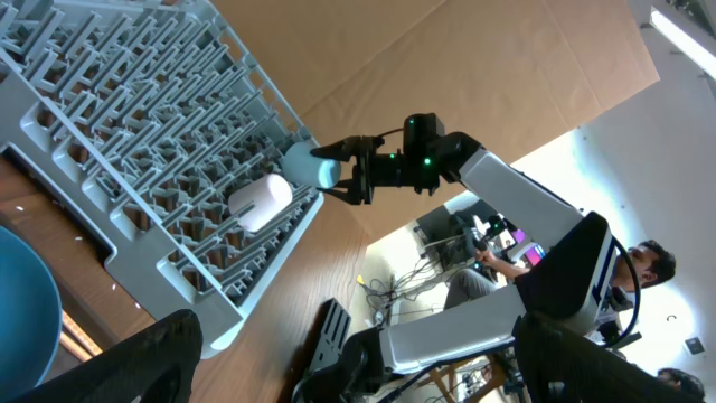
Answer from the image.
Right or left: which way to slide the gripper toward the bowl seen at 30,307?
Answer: left
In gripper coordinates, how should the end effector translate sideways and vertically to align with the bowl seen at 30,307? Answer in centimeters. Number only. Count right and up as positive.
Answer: [-28.7, -14.8]
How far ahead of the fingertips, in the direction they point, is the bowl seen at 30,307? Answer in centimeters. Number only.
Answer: 16.9
